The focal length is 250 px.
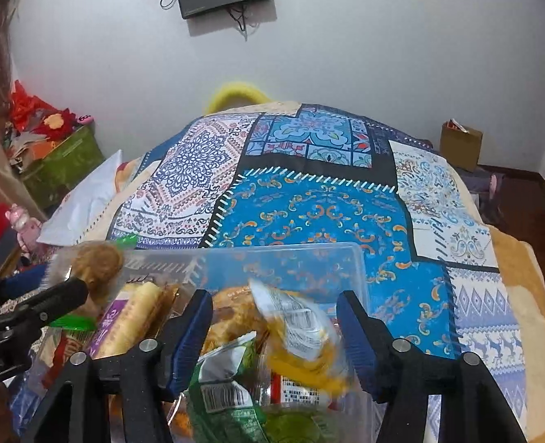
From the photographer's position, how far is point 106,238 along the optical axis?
32.0cm

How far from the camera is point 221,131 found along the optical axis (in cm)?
41.4

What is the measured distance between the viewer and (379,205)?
0.894 ft

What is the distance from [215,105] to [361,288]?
1.256 meters

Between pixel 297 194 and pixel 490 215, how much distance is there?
116.0 centimetres

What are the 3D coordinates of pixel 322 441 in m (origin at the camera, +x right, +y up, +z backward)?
(0.025, -0.109, -0.088)

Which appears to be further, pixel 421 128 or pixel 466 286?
pixel 421 128

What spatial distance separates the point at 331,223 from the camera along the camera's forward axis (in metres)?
0.263

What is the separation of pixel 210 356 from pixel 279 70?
3.984ft

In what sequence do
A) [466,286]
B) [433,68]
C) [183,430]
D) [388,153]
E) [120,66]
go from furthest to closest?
[120,66], [433,68], [388,153], [466,286], [183,430]

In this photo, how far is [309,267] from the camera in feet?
0.583

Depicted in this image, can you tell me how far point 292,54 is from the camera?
980 mm

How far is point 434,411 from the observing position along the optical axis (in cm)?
11.3

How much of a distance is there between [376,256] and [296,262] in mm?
95

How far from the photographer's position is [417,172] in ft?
1.080

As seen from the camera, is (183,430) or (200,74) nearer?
(183,430)

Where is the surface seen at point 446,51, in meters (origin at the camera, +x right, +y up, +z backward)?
(0.840, 0.846, -0.798)

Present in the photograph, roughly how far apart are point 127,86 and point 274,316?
1508 mm

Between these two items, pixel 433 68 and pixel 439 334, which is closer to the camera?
pixel 439 334

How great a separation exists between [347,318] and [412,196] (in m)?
0.264

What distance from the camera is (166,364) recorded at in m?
0.065

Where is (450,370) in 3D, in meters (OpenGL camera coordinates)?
(0.059, -0.048, -0.057)

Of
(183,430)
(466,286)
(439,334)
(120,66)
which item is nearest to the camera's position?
(183,430)
